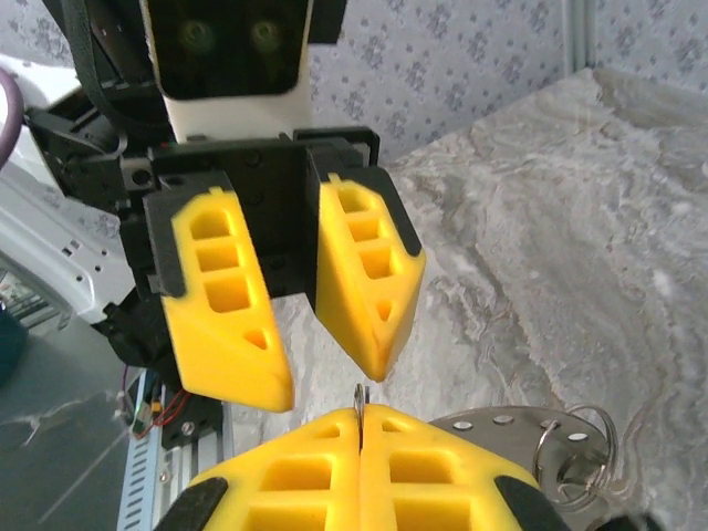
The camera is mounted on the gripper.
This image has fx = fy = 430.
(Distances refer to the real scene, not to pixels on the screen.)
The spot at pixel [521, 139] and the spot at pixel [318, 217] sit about 23 inches from each other.
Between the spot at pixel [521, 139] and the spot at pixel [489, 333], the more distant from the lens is the spot at pixel [521, 139].
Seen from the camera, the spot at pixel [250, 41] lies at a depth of 5 inches.
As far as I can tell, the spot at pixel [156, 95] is 8 inches from the camera.
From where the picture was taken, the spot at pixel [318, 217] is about 6 inches away.
